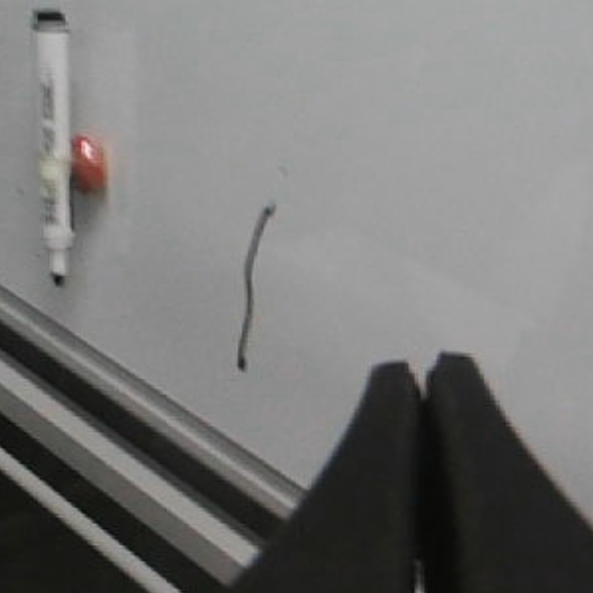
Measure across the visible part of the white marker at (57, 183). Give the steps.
Real size ≈ 13.8 cm
Edge pixels: (49, 10), (62, 281)
Size in pixels = √((62 − 49)² + (281 − 10)²) = 271 px
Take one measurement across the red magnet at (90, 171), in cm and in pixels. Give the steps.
Real size ≈ 2.7 cm
Edge pixels: (90, 137), (90, 193)
Size in pixels = 193 − 137 = 56 px
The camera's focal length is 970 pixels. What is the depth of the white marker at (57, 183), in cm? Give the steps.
Distance from the camera = focal length × real size / size in pixels = 970 × 13.8 / 271 = 49.4 cm
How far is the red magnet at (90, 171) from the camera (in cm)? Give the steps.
Distance from the camera = focal length × real size / size in pixels = 970 × 2.7 / 56 = 46.8 cm
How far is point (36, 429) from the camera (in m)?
0.538
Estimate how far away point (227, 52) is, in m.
0.418
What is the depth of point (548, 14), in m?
0.330
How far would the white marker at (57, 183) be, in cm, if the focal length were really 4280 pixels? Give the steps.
Distance from the camera = focal length × real size / size in pixels = 4280 × 13.8 / 271 = 217.9 cm
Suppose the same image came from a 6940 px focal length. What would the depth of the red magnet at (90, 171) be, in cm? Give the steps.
Distance from the camera = focal length × real size / size in pixels = 6940 × 2.7 / 56 = 334.6 cm
